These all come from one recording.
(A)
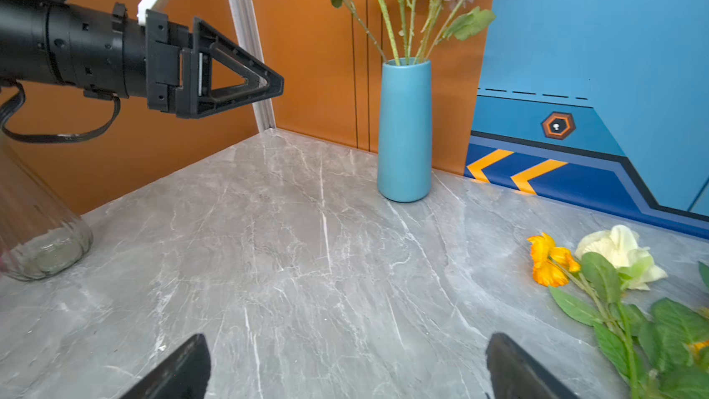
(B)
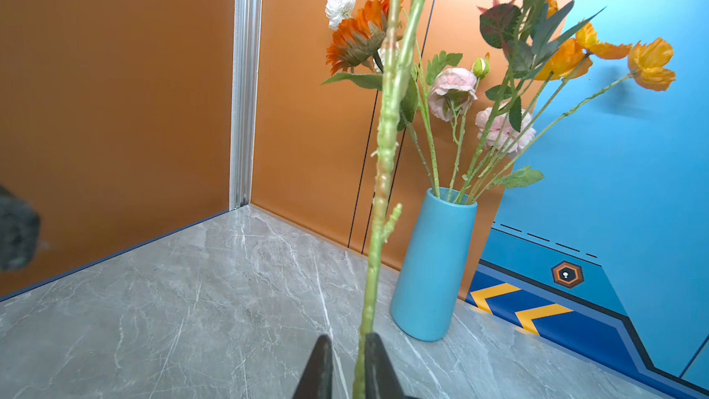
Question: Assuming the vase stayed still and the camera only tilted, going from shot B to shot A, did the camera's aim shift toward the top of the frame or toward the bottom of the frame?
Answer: toward the bottom of the frame

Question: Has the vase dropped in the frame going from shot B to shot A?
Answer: no

